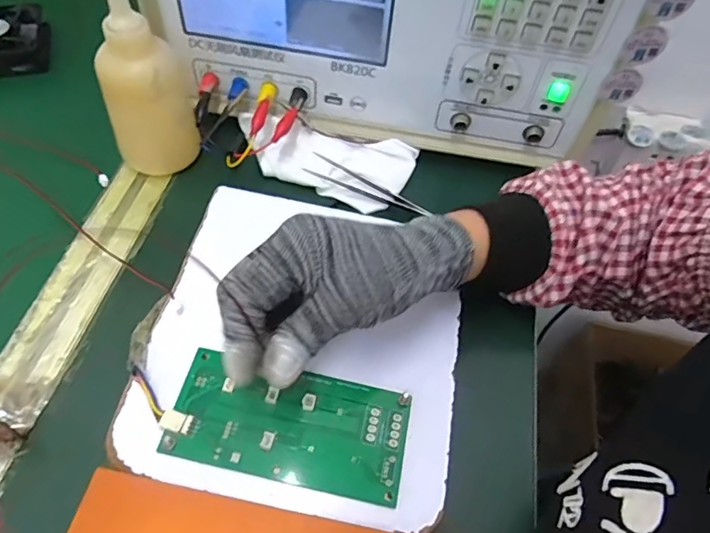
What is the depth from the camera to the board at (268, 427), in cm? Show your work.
Edge pixels: (163, 414), (401, 468)
True size across the view ≈ 14.1 cm
Size in the image = sqrt((401 - 163)^2 + (468 - 414)^2) = 244 px
Focal length ≈ 520 px
Depth = focal length * true size / size in the image = 520 * 14.1 / 244 = 30.0 cm
